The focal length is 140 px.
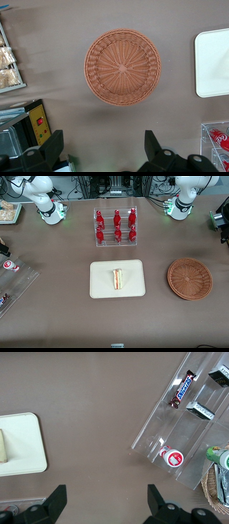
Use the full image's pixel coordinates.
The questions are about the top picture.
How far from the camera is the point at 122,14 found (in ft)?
1.76

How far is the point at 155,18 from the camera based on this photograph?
1.761 ft

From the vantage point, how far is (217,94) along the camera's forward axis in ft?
1.92

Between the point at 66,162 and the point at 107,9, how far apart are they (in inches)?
26.92

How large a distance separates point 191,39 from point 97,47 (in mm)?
373

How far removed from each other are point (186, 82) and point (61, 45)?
544mm

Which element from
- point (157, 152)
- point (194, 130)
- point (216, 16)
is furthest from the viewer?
point (194, 130)

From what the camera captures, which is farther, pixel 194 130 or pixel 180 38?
pixel 194 130

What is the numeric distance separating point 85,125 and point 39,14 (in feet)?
1.62

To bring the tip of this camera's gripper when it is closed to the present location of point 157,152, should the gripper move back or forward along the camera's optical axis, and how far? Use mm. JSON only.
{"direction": "back", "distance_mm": 54}

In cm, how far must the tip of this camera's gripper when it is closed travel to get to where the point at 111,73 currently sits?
42.5

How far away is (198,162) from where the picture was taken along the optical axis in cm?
9.1

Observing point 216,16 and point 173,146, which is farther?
point 173,146

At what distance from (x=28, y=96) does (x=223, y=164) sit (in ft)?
2.82

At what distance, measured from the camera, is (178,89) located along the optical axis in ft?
1.94

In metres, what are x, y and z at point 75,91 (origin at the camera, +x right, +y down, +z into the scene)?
(-0.176, 0.016, 0.606)

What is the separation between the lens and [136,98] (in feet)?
1.83

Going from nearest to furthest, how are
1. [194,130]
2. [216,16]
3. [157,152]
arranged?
[157,152]
[216,16]
[194,130]

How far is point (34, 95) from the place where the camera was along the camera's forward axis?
615mm

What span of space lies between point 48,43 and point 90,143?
1.581 ft

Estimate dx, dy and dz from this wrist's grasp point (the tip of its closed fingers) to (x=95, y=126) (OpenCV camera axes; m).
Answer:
(-0.080, 0.126, 0.474)

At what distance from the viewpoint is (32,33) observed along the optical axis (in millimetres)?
563

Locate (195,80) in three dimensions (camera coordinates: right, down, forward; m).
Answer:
(0.336, -0.030, 0.579)

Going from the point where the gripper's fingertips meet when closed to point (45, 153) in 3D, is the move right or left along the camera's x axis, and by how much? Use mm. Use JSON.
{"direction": "left", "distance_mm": 45}

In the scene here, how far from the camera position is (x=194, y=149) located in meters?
0.65

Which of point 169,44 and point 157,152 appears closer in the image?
point 157,152

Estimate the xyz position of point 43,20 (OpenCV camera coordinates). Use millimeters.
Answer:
(-287, -270, 551)
